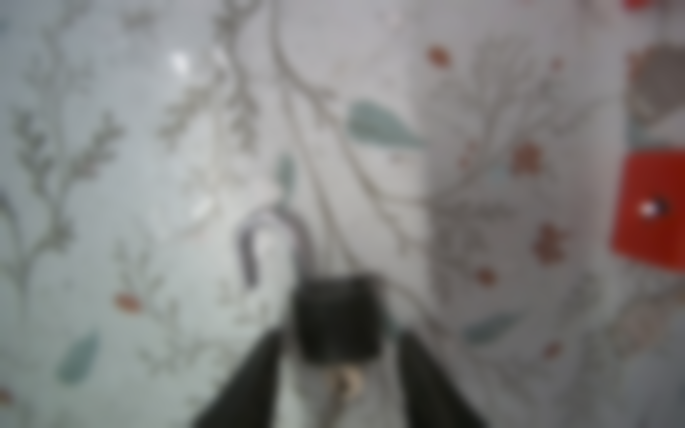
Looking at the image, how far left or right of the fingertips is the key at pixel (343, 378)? Something like 2 mm right.
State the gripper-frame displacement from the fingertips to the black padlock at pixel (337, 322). The fingertips need to go 0 mm right, 11 mm up and 0 mm forward.
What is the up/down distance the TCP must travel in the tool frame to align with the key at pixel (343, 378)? You need 21 mm down.
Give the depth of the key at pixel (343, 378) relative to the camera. The camera is 104 mm from the key at pixel (343, 378).
